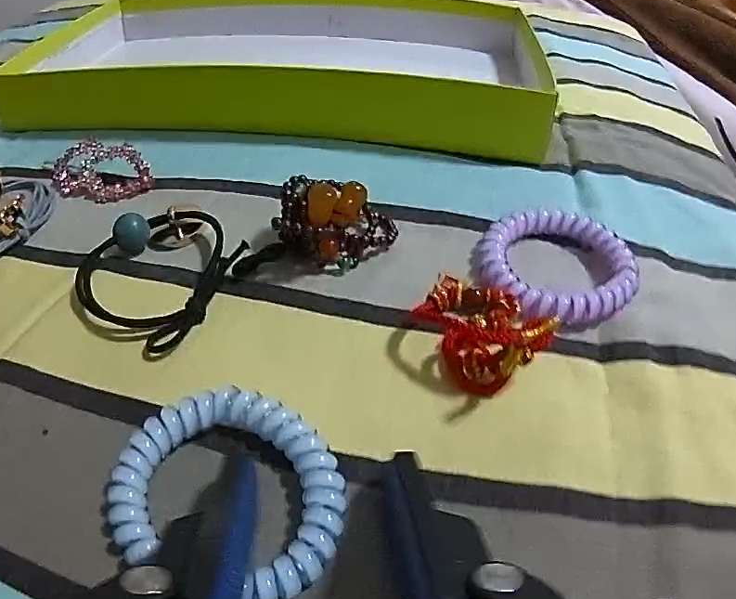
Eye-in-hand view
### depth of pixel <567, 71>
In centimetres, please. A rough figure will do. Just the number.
32

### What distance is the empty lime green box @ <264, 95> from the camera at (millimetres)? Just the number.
227

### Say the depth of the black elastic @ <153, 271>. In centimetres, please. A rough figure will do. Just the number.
17

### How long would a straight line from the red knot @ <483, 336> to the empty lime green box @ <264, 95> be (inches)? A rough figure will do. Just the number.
6

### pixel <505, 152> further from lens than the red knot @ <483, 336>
Yes

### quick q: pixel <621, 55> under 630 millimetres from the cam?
Yes

